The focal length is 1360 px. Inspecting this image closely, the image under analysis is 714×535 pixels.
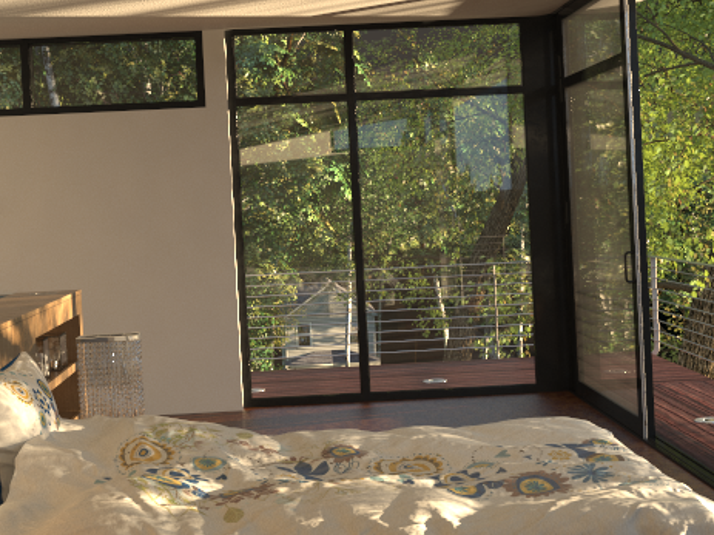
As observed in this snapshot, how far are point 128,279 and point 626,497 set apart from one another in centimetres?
595

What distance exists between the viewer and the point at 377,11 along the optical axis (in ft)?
22.6

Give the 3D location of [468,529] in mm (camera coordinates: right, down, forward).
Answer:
(251, 594, 3125)

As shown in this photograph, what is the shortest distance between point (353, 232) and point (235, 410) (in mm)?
1400

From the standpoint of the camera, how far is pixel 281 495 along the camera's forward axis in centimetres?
336

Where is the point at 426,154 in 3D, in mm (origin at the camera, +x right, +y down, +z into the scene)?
(457, -744, 8974)

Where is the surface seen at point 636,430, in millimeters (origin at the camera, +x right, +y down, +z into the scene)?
(1490, 871, 7355)

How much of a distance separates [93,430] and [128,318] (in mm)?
4538

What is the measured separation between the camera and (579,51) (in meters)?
8.23

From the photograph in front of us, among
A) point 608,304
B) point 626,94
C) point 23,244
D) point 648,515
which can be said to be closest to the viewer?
point 648,515

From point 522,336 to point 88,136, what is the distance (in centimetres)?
312

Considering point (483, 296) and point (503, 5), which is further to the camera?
point (483, 296)

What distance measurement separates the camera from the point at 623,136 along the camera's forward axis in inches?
286

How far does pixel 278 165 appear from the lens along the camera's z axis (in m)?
8.92

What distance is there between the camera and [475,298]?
903cm

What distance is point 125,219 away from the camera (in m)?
8.78

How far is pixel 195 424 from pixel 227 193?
474 centimetres

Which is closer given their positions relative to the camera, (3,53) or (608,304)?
(608,304)

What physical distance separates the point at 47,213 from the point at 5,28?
8.51 feet

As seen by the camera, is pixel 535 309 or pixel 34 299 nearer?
pixel 34 299

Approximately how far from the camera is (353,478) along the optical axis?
363cm

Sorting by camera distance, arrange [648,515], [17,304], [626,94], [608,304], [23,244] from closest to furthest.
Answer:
1. [648,515]
2. [17,304]
3. [626,94]
4. [608,304]
5. [23,244]

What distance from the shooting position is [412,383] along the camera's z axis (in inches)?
356
